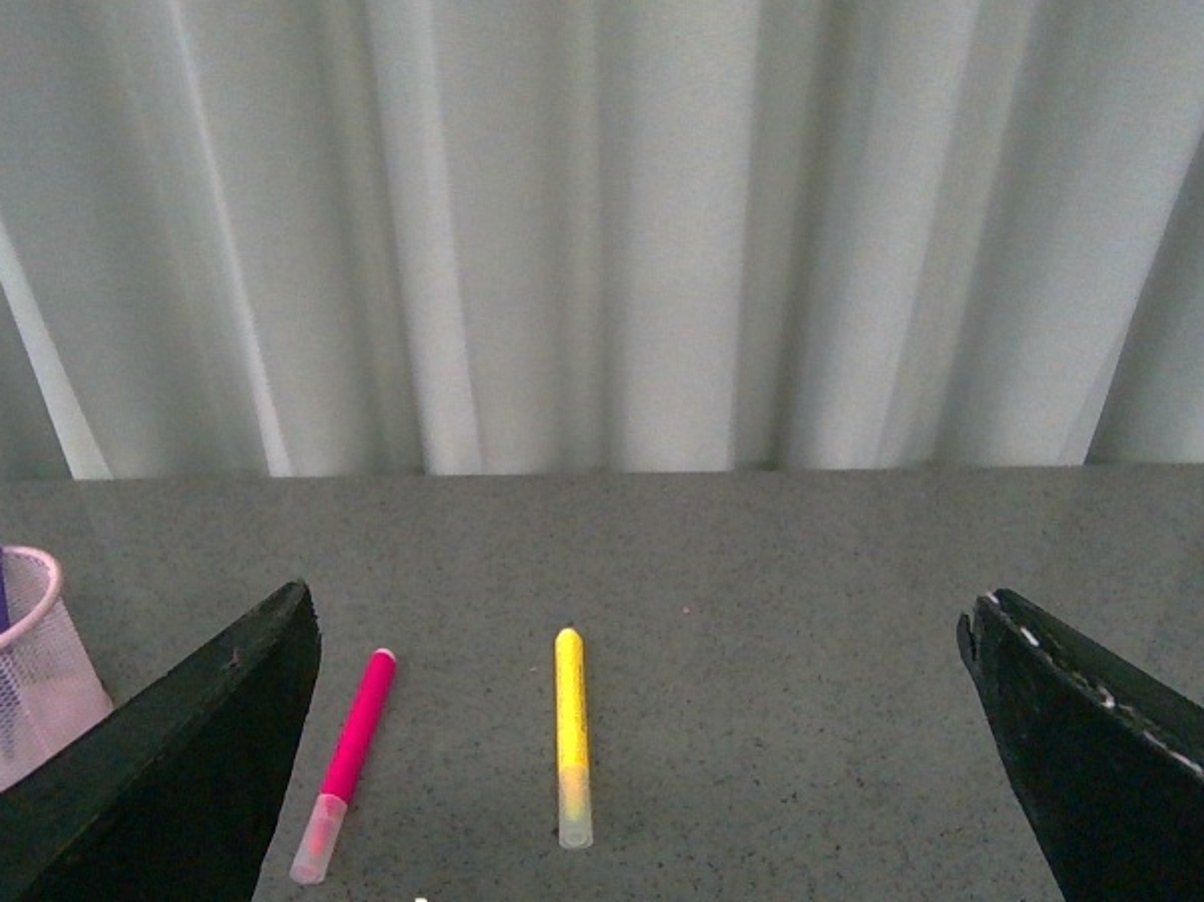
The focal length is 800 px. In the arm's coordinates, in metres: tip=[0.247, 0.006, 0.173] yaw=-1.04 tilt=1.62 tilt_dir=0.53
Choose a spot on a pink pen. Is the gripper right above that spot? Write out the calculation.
Pink pen: at (314, 853)
Spot straight below the gripper: below the image
Gap right in the image: about -0.129 m
Gap up in the image: about 0.150 m
Image right, in the arm's axes = (cos(yaw), sin(yaw)) = (cos(-1.04), sin(-1.04)) = (0.506, -0.862)
Image up, in the arm's axes = (-sin(yaw), cos(yaw)) = (0.862, 0.506)
Move = gap right * image right + gap up * image up = -0.129 * (0.506, -0.862) + 0.150 * (0.862, 0.506) = (0.064, 0.187) m
New position = tip + move = (0.247, 0.006) + (0.064, 0.187) = (0.311, 0.193) m
Length of the move = sqrt(0.064^2 + 0.187^2) = 0.198 m
Lined up (within 0.02 m)? 0.198 >= 0.02, so no
